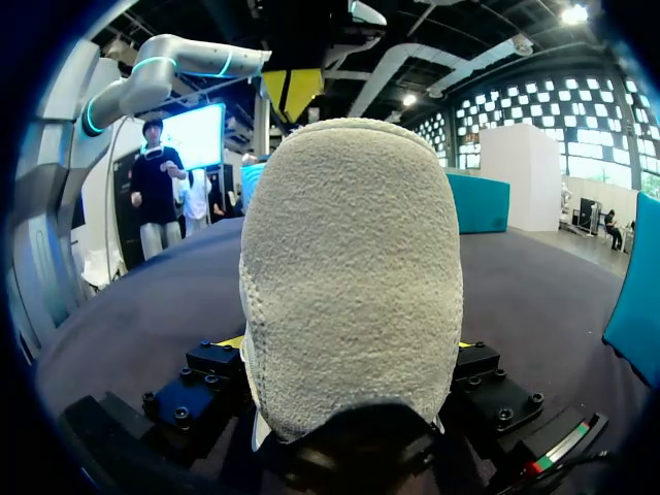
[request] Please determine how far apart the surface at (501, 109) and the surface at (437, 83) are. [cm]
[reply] approx. 188.5 centimeters
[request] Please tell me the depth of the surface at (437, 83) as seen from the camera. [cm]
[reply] approx. 412.0 centimeters
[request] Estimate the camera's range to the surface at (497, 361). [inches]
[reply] approx. 2.5 inches
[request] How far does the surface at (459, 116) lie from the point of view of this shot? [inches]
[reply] approx. 185.5 inches
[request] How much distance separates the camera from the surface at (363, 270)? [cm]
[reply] approx. 4.9 centimeters
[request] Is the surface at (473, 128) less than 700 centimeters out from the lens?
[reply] yes
